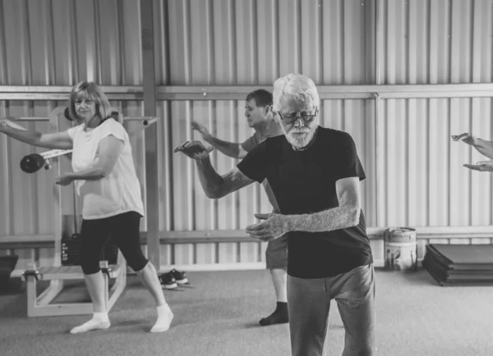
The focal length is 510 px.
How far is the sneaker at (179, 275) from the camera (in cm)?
475.8
